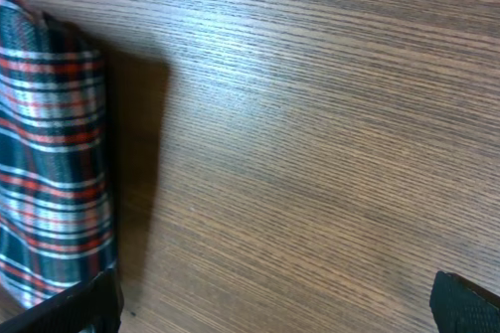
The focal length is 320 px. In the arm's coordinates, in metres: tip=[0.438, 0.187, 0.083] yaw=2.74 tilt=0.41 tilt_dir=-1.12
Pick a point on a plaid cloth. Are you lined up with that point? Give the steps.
Plaid cloth: pixel (41, 215)
Spot straight below the gripper: (336, 205)
Offset right in the image ≈ -0.174 m
Offset up in the image ≈ -0.011 m
Image right, in the arm's axes = (cos(yaw), sin(yaw)) = (cos(2.74), sin(2.74)) = (-0.920, 0.391)
Image up, in the arm's axes = (-sin(yaw), cos(yaw)) = (-0.391, -0.920)
Move = offset right × image right + offset up × image up = -0.174 × (-0.920, 0.391) + (-0.011) × (-0.391, -0.920) = (0.164, -0.058) m
Goal = tip + move = (0.438, 0.187) + (0.164, -0.058) = (0.602, 0.129) m
Length of the move = √(0.164² + (-0.058)²) = 0.174 m
Lined up (within 0.02 m)? 0.174 ≥ 0.02, so no
